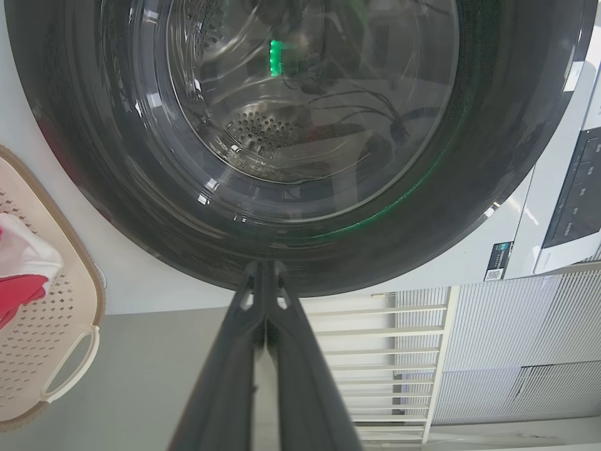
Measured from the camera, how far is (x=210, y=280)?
1.325 ft

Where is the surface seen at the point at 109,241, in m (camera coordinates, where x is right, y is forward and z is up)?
(-0.282, 0.420, -0.023)

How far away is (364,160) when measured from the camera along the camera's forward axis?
0.397 meters

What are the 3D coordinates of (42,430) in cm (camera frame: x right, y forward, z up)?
(-44.4, 44.5, -35.4)

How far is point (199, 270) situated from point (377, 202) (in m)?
0.249

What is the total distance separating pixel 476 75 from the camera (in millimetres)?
308

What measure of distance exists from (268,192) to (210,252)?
114mm

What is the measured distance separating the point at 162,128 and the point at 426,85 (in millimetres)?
301

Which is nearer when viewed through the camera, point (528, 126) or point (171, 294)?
point (528, 126)

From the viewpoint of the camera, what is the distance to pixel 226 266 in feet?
1.327

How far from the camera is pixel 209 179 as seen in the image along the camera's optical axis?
39.8cm

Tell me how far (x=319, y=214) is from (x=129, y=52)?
11.46 inches

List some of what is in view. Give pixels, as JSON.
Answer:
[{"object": "steel drum", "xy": [264, 128]}, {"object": "ribbed wall", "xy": [552, 332]}]

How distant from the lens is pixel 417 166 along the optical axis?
14.61 inches

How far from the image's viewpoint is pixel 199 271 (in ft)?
1.308

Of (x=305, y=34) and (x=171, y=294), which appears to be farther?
(x=171, y=294)

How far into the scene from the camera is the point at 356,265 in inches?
15.91
